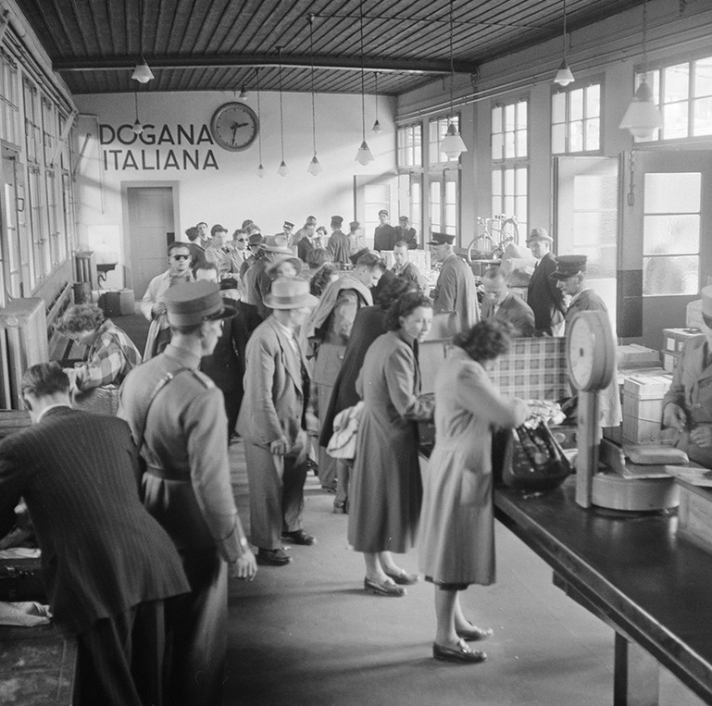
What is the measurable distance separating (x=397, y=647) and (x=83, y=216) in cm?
1555

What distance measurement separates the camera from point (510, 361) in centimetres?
485

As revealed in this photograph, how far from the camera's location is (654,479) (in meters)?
3.18

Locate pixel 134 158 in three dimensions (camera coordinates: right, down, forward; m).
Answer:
(-4.26, -3.74, 18.34)

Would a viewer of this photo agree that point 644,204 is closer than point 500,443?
No

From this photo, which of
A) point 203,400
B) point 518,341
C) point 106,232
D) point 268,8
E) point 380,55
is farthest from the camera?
point 106,232

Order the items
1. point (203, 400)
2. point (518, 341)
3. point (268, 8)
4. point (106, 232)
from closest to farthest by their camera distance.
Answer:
point (203, 400) → point (518, 341) → point (268, 8) → point (106, 232)

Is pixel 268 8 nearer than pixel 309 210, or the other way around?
pixel 268 8

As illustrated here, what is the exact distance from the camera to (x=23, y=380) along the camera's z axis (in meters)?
3.16

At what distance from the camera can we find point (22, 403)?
255 inches

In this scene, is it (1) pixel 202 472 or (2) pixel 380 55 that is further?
(2) pixel 380 55

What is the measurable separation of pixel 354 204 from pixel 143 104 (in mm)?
4497

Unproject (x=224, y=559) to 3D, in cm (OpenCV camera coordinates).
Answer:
(-45, 70, 321)

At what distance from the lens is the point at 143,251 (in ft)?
61.7

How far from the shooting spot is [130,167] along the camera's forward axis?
18.4 metres

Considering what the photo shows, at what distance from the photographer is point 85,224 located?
1829 centimetres

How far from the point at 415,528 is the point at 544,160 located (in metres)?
8.62

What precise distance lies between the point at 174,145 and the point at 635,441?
44.0 ft

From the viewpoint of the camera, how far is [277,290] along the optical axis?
4971 millimetres

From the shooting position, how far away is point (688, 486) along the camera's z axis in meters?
2.95

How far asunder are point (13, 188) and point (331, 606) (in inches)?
218

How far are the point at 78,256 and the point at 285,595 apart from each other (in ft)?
42.5

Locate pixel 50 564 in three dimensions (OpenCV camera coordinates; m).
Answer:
(-0.92, 0.64, 2.85)
